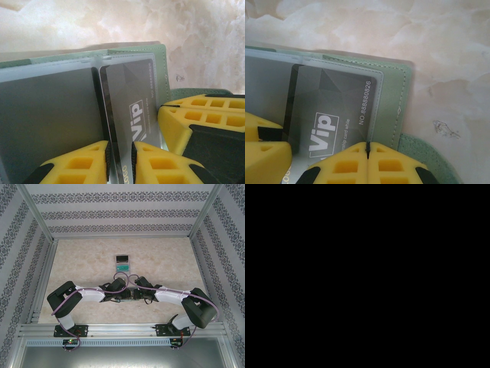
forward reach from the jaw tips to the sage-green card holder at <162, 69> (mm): 57
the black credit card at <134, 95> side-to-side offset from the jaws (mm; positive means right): 9
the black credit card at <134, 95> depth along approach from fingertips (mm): 25
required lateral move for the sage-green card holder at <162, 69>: right
